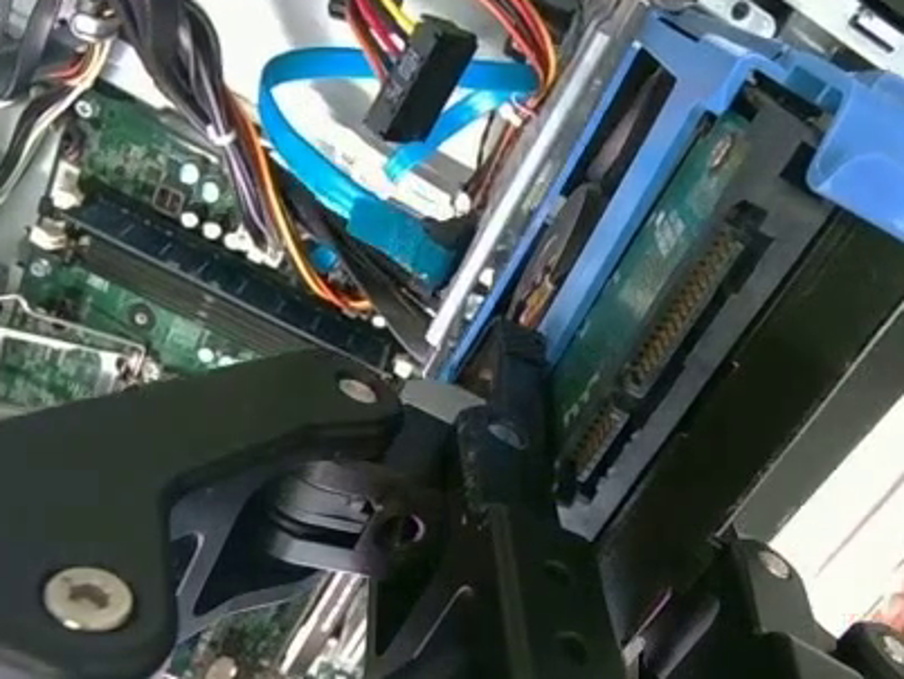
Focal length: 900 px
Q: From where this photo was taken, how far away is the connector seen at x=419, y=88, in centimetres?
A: 17.0cm
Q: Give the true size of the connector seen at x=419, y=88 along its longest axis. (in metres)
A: 0.025m
